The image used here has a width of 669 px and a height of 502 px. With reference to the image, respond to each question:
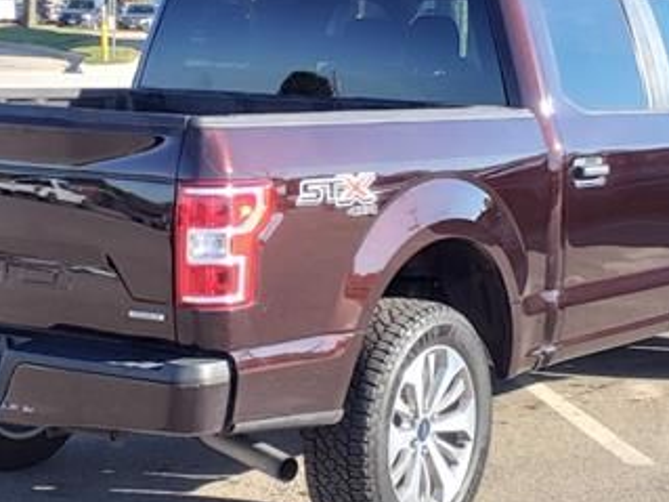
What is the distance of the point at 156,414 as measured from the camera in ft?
12.9

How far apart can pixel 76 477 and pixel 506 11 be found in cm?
246

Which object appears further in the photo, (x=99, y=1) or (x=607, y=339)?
(x=99, y=1)

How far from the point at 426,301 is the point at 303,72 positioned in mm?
1278

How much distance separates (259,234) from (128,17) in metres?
66.5

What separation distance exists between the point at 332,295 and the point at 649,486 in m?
1.95

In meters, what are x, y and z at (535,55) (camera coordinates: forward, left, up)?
(5.22, -0.74, 0.72)

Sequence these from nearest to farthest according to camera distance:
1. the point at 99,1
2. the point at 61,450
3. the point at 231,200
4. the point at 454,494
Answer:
the point at 231,200
the point at 454,494
the point at 61,450
the point at 99,1

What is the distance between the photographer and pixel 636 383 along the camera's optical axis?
283 inches

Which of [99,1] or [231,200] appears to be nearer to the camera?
[231,200]

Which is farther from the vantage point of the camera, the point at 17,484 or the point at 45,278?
the point at 17,484

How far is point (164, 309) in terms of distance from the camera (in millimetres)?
3963

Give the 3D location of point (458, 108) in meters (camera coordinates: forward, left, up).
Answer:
(5.00, -0.43, 0.50)

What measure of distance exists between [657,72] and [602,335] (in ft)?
3.81

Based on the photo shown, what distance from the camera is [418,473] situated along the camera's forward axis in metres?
4.69

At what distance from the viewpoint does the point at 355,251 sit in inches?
169

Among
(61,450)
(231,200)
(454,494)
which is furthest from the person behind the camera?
(61,450)

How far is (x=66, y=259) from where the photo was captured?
13.4 feet

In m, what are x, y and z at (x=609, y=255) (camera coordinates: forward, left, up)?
(5.51, -1.05, -0.01)

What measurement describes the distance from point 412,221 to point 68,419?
4.02 ft

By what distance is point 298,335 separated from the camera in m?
4.17

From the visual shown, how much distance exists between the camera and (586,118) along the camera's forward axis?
17.6 ft

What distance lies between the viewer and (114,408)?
13.1 feet
